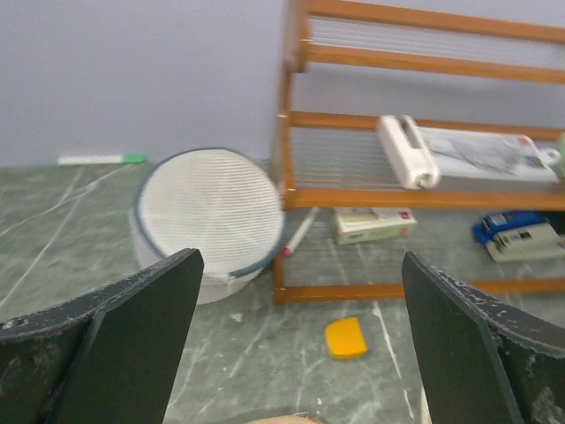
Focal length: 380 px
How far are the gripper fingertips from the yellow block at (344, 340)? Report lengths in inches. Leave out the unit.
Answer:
13
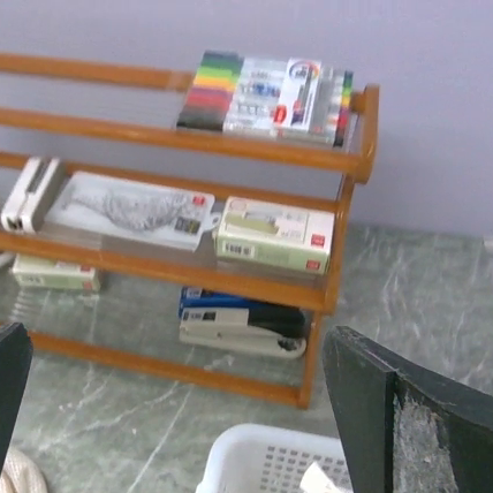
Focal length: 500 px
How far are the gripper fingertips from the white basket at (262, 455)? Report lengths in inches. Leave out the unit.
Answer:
14
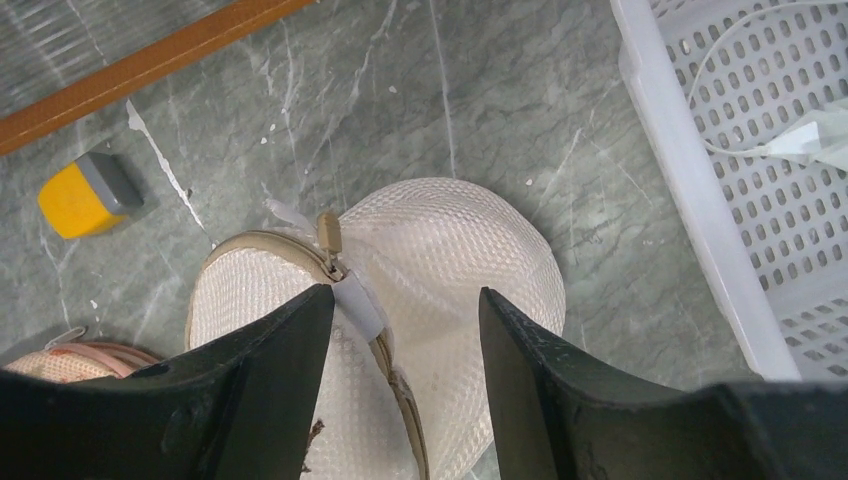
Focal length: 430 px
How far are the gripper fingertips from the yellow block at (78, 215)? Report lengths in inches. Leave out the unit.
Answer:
10
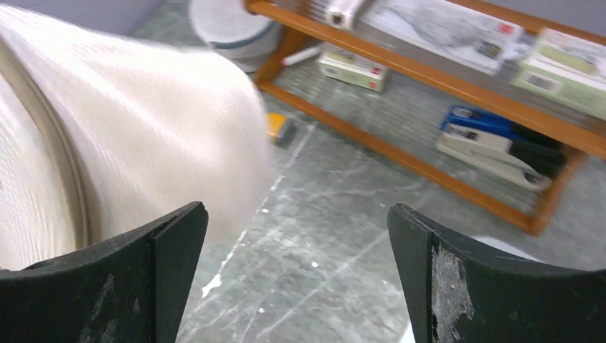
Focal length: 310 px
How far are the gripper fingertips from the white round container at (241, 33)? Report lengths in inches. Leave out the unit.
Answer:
17
